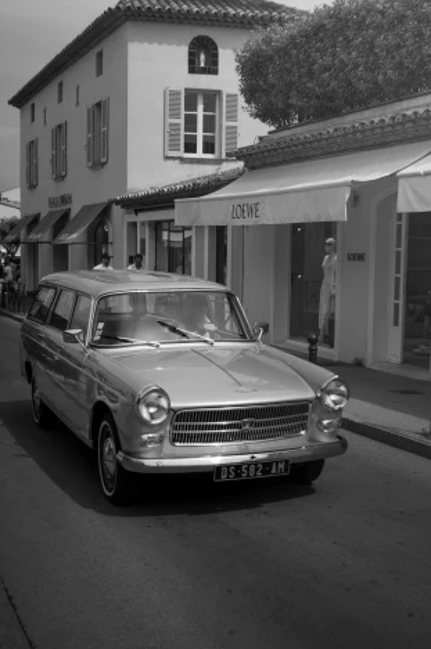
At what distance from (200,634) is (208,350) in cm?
327

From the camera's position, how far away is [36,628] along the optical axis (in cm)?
430

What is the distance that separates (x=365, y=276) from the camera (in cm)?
1369

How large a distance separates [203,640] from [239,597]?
0.57m

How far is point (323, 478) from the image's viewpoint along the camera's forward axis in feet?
24.1

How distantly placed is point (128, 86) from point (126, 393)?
20.5 meters

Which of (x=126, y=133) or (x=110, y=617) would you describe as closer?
(x=110, y=617)

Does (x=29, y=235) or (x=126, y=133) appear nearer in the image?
(x=126, y=133)

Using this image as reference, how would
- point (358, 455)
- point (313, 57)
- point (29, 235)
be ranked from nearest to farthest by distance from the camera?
point (358, 455), point (313, 57), point (29, 235)

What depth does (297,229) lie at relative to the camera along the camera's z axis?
16315 mm

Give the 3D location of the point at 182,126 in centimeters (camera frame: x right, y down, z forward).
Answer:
(-101, -601, 2565)

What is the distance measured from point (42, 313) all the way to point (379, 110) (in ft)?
28.0

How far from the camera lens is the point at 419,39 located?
17.5 metres

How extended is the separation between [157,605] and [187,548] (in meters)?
0.88

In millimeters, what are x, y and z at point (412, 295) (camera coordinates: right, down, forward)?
(3009, -449, 13211)

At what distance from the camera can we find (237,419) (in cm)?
612

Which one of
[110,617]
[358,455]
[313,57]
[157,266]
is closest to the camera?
[110,617]

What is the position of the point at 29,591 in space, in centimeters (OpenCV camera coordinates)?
(-105, 152, 478)

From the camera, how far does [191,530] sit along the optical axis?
5.84m

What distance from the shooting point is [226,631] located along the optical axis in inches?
170

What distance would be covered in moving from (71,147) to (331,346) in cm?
1917

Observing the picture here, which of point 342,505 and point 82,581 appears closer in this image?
point 82,581

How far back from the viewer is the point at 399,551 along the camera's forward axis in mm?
5549
